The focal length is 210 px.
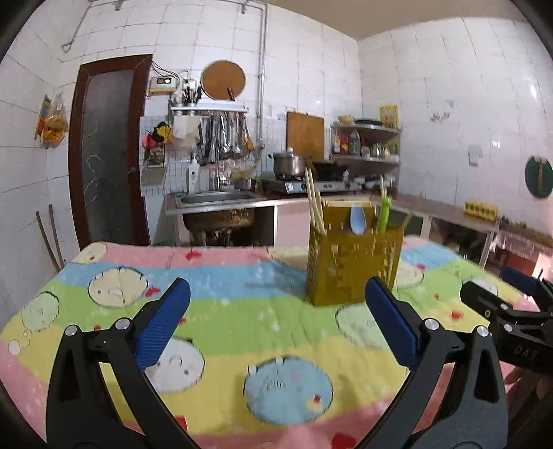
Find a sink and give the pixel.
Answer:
(214, 198)

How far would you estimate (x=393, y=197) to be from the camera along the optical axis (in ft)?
5.215

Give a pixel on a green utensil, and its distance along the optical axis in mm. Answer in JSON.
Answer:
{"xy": [383, 216], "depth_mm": 362}

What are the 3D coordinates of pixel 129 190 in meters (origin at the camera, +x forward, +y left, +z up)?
(1.295, 1.084, 0.215)

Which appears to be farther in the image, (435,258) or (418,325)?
(435,258)

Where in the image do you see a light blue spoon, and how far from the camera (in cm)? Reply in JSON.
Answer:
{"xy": [358, 219], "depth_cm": 37.1}

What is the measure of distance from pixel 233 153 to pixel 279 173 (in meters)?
0.382

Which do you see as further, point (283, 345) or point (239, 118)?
point (239, 118)

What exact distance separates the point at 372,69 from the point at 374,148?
43.44 inches

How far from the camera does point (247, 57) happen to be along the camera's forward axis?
4.665 ft

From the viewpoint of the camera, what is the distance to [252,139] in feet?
5.350

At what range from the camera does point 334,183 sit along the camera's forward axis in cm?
153.8

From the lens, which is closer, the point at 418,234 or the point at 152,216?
the point at 418,234

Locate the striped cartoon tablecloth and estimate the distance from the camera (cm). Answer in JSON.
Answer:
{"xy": [224, 331], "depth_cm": 26.3}

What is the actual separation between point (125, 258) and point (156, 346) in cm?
48.1

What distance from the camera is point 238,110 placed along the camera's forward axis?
1.463m

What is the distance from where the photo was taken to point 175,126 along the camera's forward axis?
1189 millimetres

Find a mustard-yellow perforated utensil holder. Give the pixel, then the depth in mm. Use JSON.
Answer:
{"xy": [352, 266], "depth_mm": 315}

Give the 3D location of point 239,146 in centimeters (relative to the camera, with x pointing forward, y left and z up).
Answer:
(155.0, 27.9, 55.7)

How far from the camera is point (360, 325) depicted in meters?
0.272

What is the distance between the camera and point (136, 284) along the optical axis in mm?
340

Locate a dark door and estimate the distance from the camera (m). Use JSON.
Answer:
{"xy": [107, 152], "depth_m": 1.137}

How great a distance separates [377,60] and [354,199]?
5.990ft
